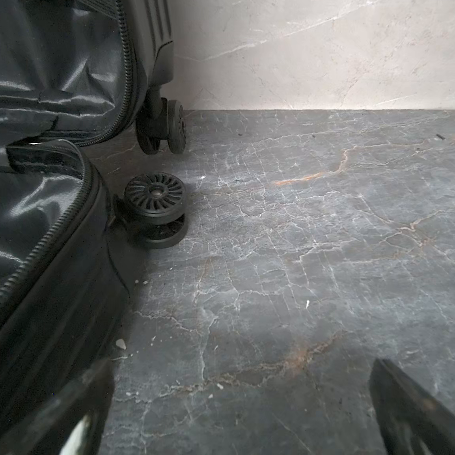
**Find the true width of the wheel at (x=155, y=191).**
4.8 cm

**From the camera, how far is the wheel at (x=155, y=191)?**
22.7 cm

